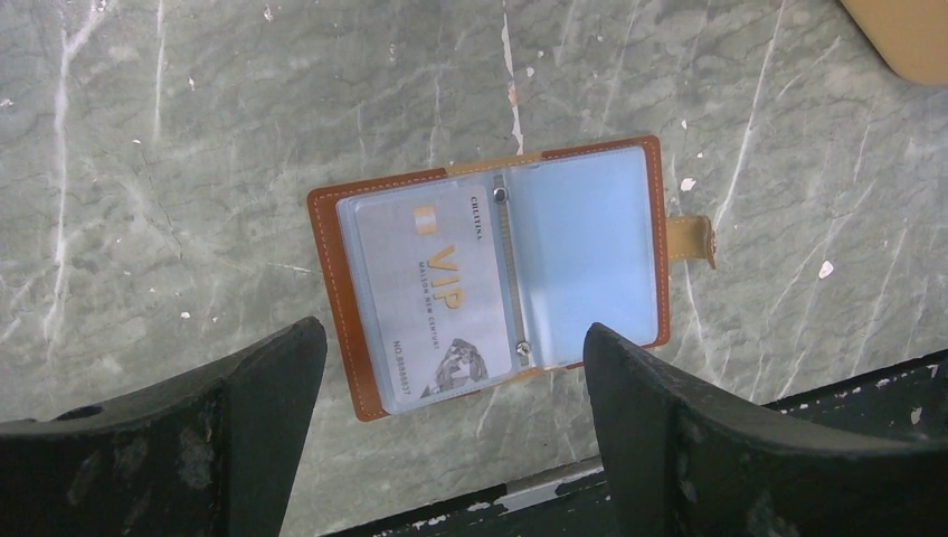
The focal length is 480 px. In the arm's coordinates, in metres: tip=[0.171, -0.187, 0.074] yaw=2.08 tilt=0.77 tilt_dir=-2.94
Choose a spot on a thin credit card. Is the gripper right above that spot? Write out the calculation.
Thin credit card: at (426, 229)
Going straight down, the gripper lands at: (421, 292)
Offset right in the picture ≈ 0.003 m
Offset up in the picture ≈ 0.026 m
Picture right, in the arm's axes = (cos(yaw), sin(yaw)) = (cos(2.08), sin(2.08)) = (-0.487, 0.873)
Picture up, in the arm's axes = (-sin(yaw), cos(yaw)) = (-0.873, -0.487)
Move = offset right · picture right + offset up · picture up = 0.003 · (-0.487, 0.873) + 0.026 · (-0.873, -0.487) = (-0.024, -0.010) m
Goal = tip + move = (0.171, -0.187) + (-0.024, -0.010) = (0.147, -0.197) m
Distance to move = √((-0.024)² + (-0.010)²) = 0.026 m
Lined up (within 0.02 m)? 0.026 ≥ 0.02, so no
